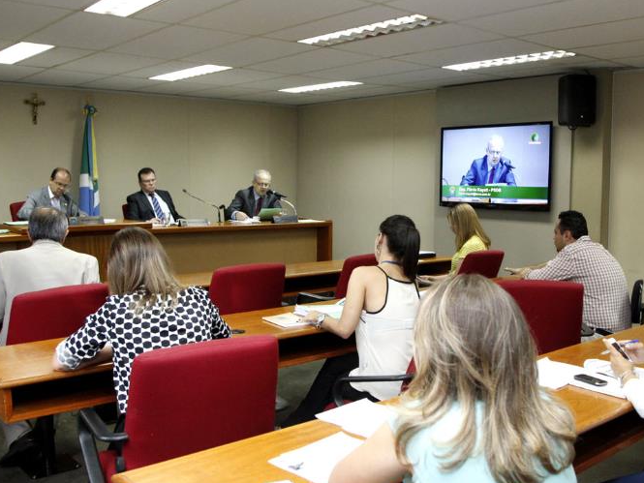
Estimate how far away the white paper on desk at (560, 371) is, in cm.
253.9
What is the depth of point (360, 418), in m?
2.04
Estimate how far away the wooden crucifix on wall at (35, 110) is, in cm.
830.5
